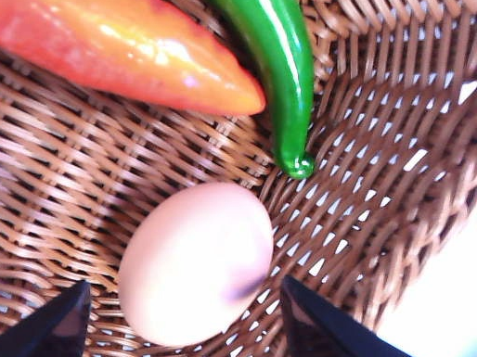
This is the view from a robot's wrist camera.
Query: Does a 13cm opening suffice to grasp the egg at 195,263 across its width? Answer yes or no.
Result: Yes.
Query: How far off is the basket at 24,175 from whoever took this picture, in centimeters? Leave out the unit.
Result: 14.6
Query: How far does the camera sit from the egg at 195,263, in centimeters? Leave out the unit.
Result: 12.6
